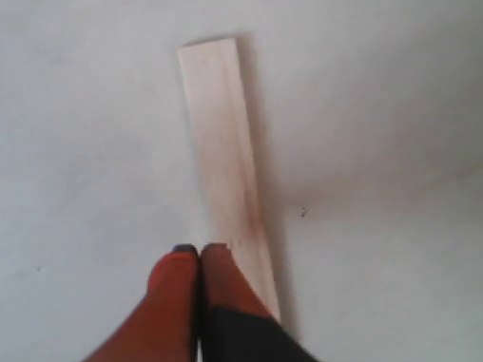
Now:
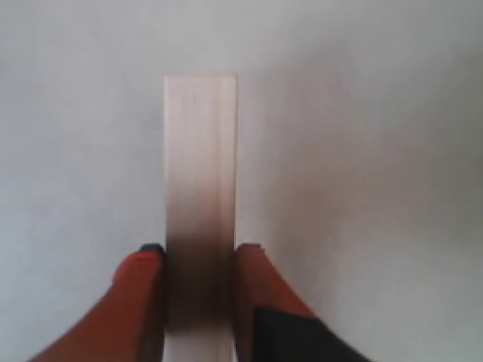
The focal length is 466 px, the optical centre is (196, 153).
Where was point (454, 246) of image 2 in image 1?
[408, 67]
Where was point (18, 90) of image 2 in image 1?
out of view
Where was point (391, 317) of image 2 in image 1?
[343, 144]
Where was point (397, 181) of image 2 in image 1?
out of view
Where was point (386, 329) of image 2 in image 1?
[338, 156]
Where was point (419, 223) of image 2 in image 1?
[374, 43]
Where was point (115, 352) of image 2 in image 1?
on the gripper
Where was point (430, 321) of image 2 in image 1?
[382, 146]
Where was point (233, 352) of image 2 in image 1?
on the gripper
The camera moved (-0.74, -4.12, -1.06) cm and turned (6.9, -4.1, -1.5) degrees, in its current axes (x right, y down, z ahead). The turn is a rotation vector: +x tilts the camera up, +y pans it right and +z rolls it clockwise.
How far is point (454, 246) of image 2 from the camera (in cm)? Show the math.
Same point in image 1: (408, 67)
Lens distortion: small
Without the rotation = (408, 67) rotated by (-6.9, 4.1, 1.5) degrees = (448, 128)
Disparity in y = 128 - 246 = -118 px
Pixels from centre = 128 - 153 = -25 px
Depth = (focal length * move down - pixels from centre * move ahead) / disparity = (466 * (-4.12) - (-25) * (-1.06)) / (-118) = (-1919.92 - 26.5) / (-118) = -1946.42 / (-118) = 16.5 cm
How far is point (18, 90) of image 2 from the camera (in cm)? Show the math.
Same point in image 1: out of view, so can't triangulate
Depth: about 15.9 cm
